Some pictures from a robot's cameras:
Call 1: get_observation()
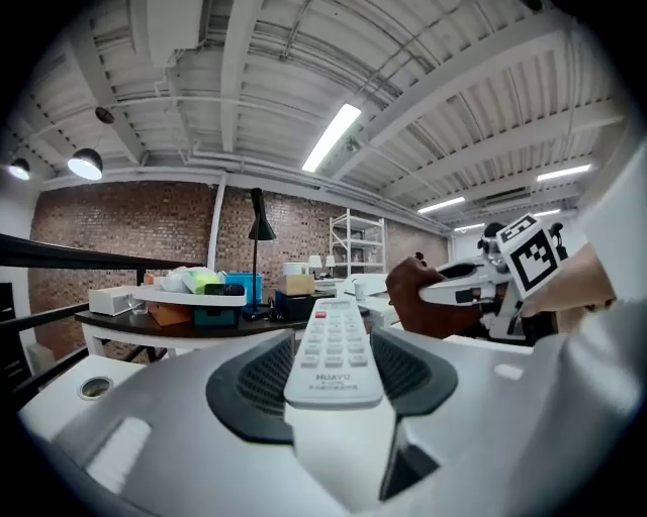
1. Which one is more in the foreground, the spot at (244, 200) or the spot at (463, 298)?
the spot at (463, 298)
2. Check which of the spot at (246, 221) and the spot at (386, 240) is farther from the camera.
the spot at (386, 240)
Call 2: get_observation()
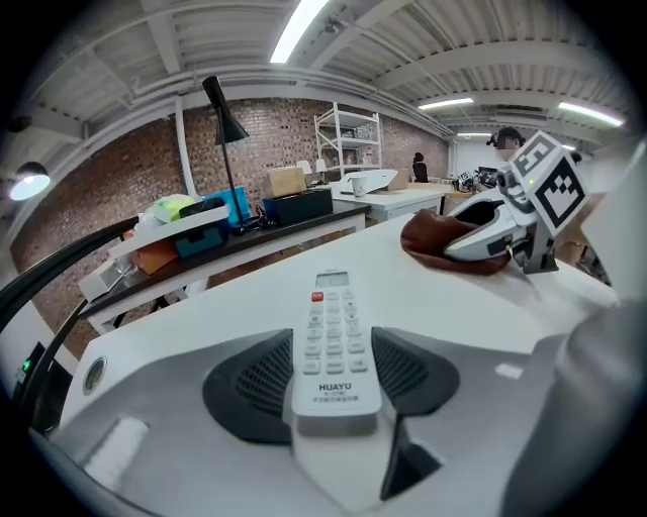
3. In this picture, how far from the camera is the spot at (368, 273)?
0.19 meters
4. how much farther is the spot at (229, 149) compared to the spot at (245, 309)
1.60 meters
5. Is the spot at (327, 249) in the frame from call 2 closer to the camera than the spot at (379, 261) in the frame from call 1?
yes
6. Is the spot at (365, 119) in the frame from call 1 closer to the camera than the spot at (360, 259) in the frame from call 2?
no
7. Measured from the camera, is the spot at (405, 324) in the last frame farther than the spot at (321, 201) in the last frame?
no
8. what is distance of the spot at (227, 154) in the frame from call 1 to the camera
1.81 meters
